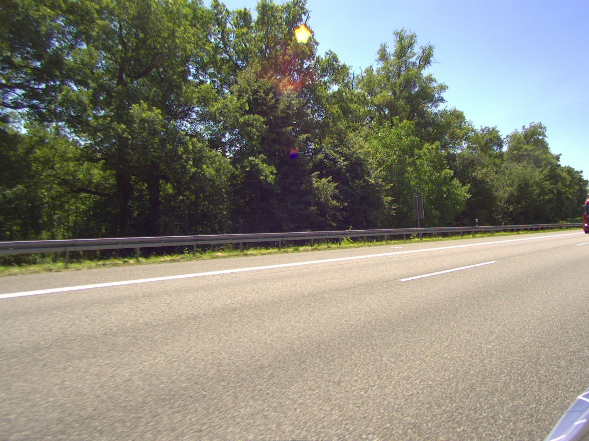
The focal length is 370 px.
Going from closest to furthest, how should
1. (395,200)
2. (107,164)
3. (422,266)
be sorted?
(422,266) → (107,164) → (395,200)

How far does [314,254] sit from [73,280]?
8.09m

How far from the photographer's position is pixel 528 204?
46.2 m

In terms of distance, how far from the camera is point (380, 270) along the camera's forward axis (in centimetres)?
993

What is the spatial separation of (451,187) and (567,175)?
38.3 m

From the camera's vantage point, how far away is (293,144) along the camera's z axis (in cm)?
2519

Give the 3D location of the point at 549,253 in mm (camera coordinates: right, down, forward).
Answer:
(10121, 1279, 14476)

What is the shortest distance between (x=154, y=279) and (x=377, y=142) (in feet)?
86.9

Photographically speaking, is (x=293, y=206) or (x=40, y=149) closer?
(x=293, y=206)

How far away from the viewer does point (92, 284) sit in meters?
8.11

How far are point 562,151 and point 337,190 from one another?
201ft

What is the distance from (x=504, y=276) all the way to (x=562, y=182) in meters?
61.3

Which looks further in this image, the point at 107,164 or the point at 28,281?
the point at 107,164

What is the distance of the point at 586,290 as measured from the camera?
7.31 metres

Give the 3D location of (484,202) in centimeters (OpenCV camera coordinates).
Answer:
(2311, -213, 4424)

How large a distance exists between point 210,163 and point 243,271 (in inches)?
461

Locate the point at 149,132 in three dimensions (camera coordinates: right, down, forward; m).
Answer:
(-6.82, -4.02, 17.23)

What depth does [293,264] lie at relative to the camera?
36.5 feet

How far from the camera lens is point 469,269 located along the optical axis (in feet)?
33.5

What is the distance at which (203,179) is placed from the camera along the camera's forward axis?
2127 cm

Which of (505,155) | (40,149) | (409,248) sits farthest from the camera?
(505,155)

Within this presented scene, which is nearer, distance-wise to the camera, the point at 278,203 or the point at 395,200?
the point at 278,203

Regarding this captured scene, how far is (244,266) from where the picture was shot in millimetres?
10648
